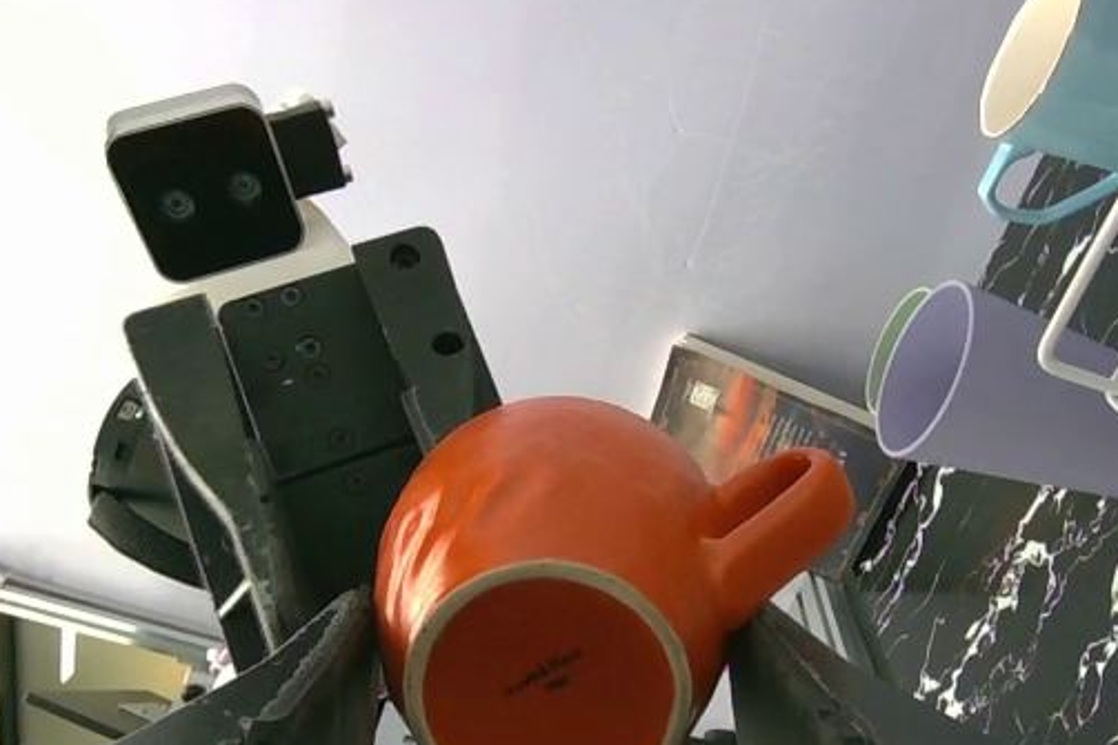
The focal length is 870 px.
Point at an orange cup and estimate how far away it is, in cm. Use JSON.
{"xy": [565, 574], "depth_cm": 11.1}
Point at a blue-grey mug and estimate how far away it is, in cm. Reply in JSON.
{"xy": [1099, 52], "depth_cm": 39.6}
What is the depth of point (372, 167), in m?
0.700
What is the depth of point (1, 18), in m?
0.661
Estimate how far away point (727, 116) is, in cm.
66.1
